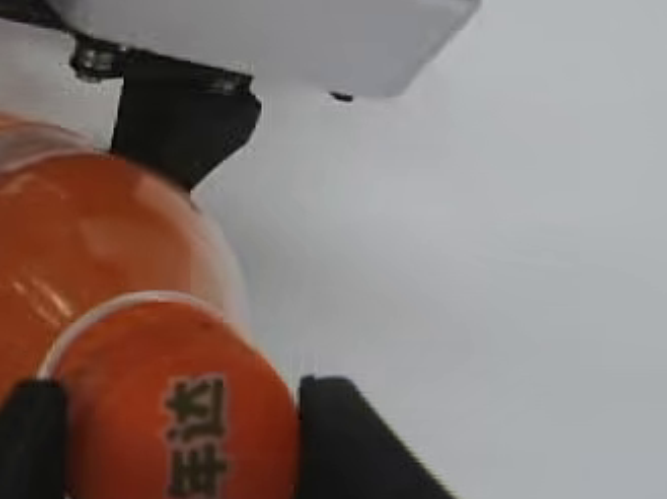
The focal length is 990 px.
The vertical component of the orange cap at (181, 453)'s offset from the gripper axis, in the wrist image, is 8mm up.
